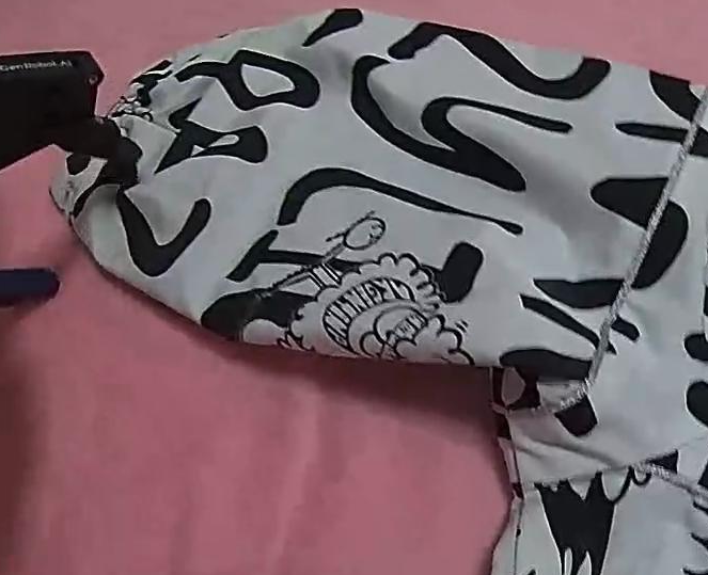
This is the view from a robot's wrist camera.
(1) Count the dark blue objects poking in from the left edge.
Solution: One
(2) Give the depth of the point at (20, 377) relative to the camera. (in centimeters) Round it. Number only.
Solution: 33
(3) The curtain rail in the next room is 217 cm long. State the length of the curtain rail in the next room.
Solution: The curtain rail in the next room is 217 cm long.
(4) How far from the camera would you say the pink bed near (222, 505) is, in centimeters? Round it. Number only.
Solution: 26
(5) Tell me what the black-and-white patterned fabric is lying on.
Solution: A pink surface
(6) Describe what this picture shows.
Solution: A white garment with bold black shapes and a cartoon-like drawing lies on a pink surface, with a black gripper part at its gathered end on the left.
